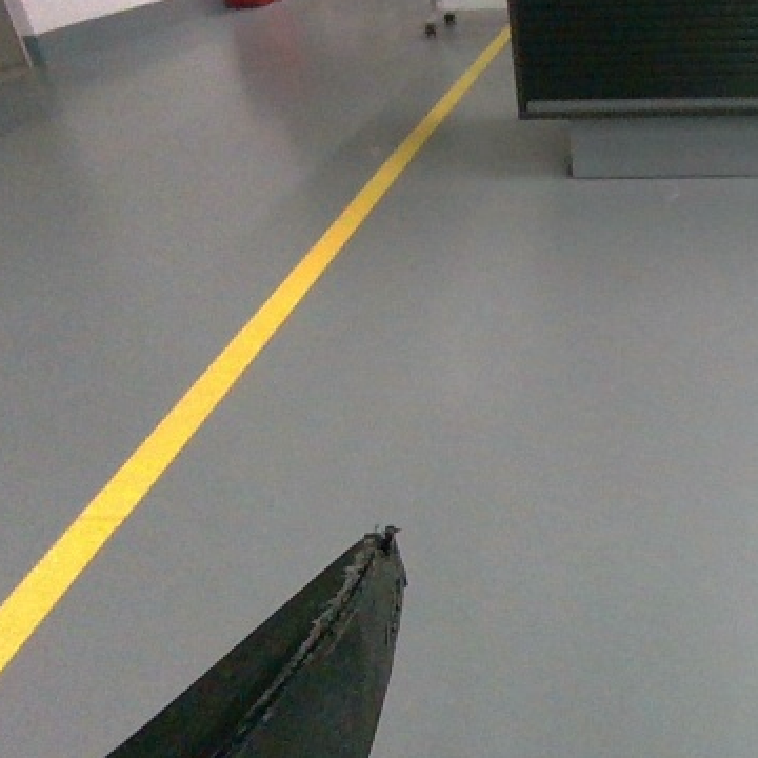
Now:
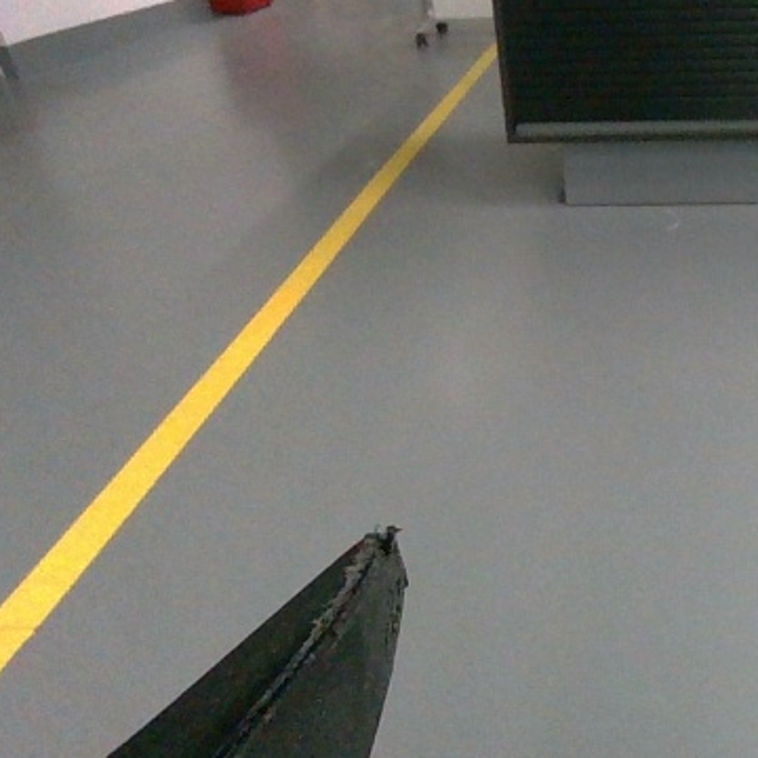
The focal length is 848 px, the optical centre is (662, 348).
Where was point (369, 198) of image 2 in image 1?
[389, 173]
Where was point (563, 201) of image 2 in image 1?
[570, 174]
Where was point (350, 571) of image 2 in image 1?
on the gripper
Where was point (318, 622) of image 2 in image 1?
on the gripper
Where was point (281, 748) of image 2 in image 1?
on the gripper
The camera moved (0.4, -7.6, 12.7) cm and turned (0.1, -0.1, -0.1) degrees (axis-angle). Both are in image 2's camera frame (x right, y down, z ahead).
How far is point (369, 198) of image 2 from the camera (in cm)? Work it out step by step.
In image 1: (389, 173)
Lens distortion: small
Corrected for the turn = (389, 173) rotated by (-0.1, 0.1, 0.1) degrees = (391, 174)
Parallax in y = 174 − 198 = -24 px
Pixels from centre = 174 − 348 = -174 px
Depth = (focal length × move down − pixels from centre × move ahead) / parallax = (848 × (-7.6) − (-174) × 12.7) / (-24) = (-6444.8 − (-2209.8)) / (-24) = -4235 / (-24) = 176.5 cm
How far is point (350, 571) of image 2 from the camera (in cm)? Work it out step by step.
In image 1: it moves with the camera, so can't triangulate
Estimated depth ≈ 8.8 cm
